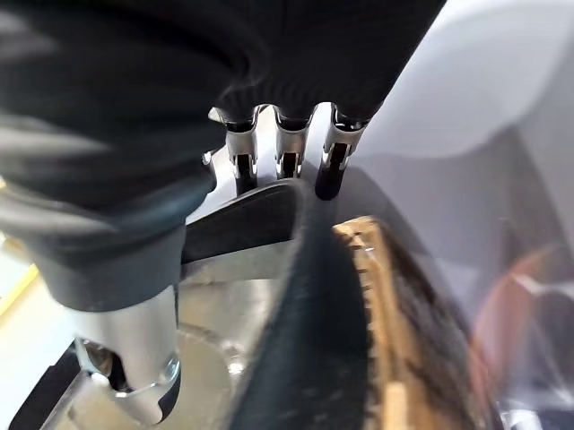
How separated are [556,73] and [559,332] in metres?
0.102

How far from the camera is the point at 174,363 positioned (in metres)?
0.086

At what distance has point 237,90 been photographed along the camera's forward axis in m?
0.070

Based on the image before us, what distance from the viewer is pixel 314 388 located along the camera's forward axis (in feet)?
0.212

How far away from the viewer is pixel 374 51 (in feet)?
0.214

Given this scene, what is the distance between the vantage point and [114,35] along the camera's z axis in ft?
0.129

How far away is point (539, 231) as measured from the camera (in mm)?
110

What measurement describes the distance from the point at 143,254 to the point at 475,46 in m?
0.165

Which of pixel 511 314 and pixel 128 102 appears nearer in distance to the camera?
pixel 128 102

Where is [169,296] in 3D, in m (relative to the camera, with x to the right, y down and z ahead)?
(-0.027, 0.017, 0.073)

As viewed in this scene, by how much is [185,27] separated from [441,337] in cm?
12.7

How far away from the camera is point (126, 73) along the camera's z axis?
0.043 metres

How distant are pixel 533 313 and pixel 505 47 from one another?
0.368 feet

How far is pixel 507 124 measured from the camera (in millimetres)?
119

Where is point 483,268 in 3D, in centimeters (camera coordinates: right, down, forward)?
(8.8, 1.7, 11.9)

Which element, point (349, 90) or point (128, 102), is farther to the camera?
point (349, 90)

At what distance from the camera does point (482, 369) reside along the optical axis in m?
0.114

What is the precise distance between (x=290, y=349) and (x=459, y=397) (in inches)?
3.20

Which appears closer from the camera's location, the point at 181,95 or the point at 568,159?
the point at 181,95

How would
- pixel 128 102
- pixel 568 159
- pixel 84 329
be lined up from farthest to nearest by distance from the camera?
pixel 568 159 → pixel 84 329 → pixel 128 102

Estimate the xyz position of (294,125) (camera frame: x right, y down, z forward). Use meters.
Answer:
(0.009, -0.043, 0.117)

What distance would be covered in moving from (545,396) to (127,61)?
0.161m

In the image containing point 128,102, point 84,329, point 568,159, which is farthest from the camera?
point 568,159
